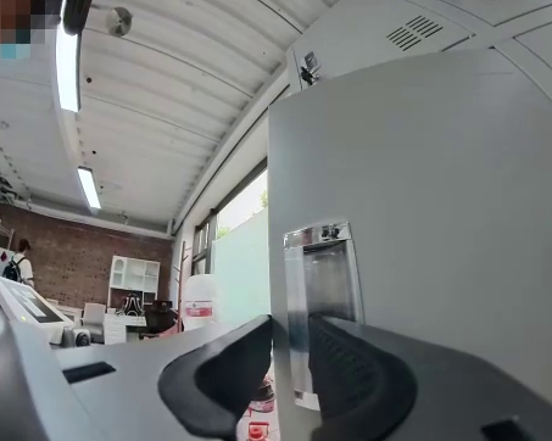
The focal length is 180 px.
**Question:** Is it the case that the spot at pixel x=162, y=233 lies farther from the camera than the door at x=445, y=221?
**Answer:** Yes

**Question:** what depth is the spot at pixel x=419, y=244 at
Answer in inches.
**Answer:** Around 3.2 inches

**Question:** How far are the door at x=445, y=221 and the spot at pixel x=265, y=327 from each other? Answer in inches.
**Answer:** Around 4.7 inches

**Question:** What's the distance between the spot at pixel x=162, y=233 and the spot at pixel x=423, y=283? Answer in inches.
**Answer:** Around 182.8 inches

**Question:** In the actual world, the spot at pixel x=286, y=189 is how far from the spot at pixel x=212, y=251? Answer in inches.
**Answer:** Around 112.1 inches

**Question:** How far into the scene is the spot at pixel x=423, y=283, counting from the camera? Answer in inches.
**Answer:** Around 3.0 inches

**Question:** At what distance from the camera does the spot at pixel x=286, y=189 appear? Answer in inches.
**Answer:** Around 5.2 inches

